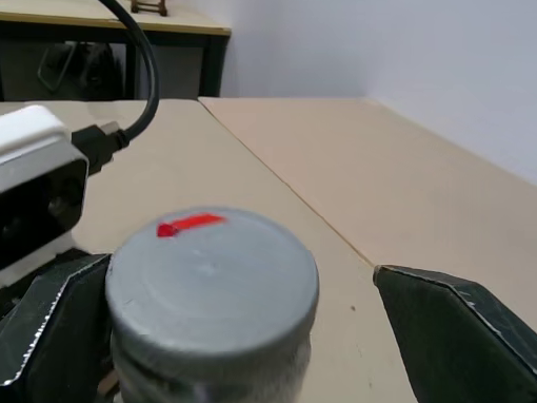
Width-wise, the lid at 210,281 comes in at 4.4 centimeters.
